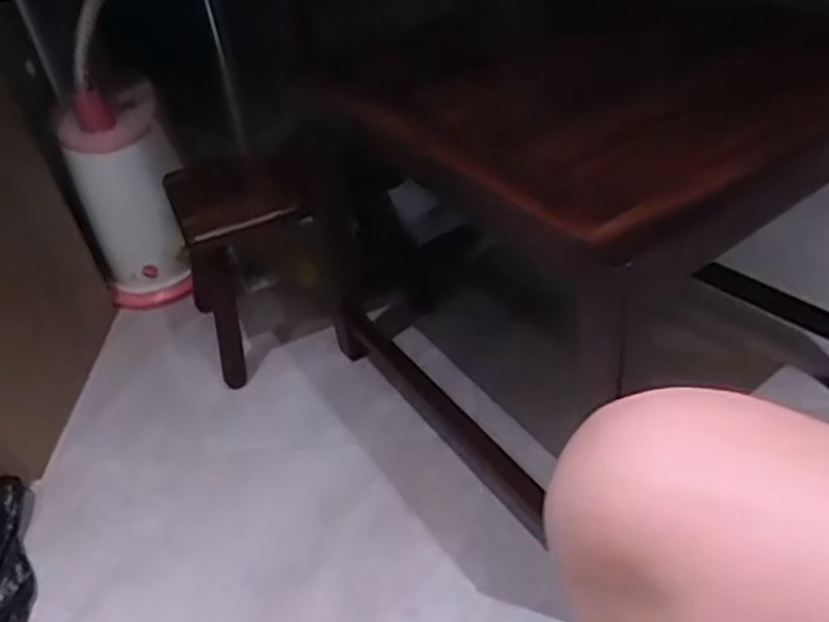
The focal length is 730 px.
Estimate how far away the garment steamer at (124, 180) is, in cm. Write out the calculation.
Endpoints: (110, 96), (183, 296)
Actual size ≈ 36.3 cm
Size in pixels = √((183 − 110)² + (296 − 96)²) = 213 px
Distance = focal length × actual size ÷ size in pixels = 730 × 36.3 ÷ 213 = 124.4 cm
